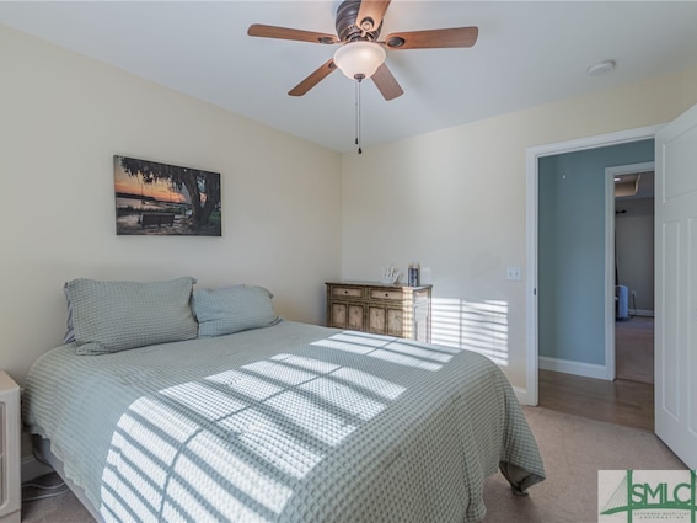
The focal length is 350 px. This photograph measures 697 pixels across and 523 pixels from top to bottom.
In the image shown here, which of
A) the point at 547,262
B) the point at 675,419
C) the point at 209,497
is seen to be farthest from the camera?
the point at 547,262

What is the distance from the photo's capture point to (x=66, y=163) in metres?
2.09

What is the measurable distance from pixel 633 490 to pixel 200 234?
10.6 feet

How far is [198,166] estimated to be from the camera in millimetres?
2807

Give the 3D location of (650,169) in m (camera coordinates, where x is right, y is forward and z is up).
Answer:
(2.97, 3.59, 0.91)

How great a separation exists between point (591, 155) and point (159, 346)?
176 inches

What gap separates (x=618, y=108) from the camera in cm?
278

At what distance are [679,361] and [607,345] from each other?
5.09 ft

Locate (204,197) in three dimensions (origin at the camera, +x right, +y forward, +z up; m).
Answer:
(-1.20, 2.81, 0.53)

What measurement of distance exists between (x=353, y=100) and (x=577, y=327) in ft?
11.1

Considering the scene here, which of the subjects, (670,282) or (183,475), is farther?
(670,282)

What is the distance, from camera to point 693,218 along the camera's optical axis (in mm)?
2178

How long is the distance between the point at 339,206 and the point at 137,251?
8.10ft

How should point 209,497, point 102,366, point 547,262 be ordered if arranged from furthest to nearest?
point 547,262 > point 102,366 > point 209,497

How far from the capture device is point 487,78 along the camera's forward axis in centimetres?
256

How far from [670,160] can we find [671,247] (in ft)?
1.91

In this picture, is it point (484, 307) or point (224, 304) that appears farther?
point (484, 307)

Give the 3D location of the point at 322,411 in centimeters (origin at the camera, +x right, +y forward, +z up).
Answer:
(-9, 116, -50)

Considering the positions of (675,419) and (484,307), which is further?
(484,307)

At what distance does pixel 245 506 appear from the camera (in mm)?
799

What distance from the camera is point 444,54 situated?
7.33ft

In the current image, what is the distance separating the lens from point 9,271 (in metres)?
1.87

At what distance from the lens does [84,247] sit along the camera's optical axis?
2.16 metres
